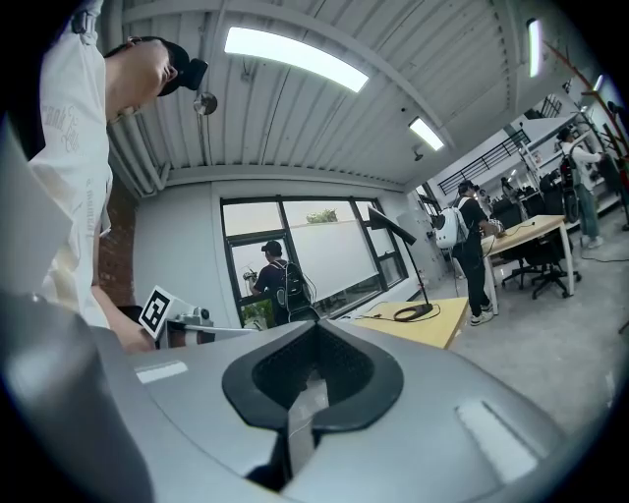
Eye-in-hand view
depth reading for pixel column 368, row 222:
10.7 feet
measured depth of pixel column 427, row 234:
9.7 feet
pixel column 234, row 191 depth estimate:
6.6 feet
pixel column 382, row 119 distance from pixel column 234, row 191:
8.2 feet
